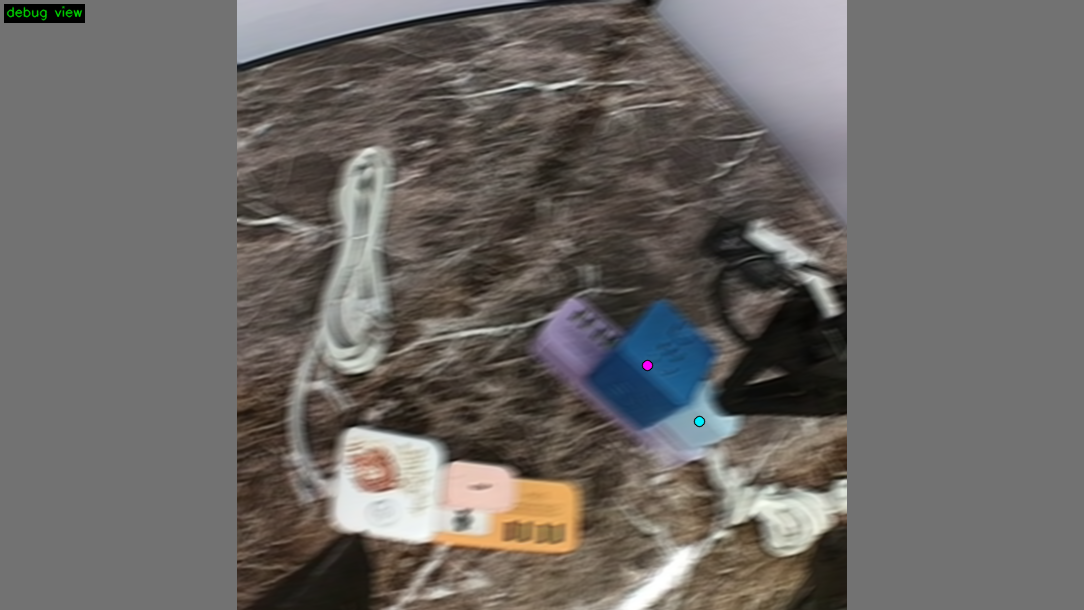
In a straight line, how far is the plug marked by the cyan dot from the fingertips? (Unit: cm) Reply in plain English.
28.8 centimetres.

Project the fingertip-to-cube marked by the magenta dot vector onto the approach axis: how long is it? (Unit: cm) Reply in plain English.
The cube marked by the magenta dot: 22.9 centimetres.

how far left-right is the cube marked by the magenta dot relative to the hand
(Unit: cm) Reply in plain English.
Looks like 3.6 centimetres to the right.

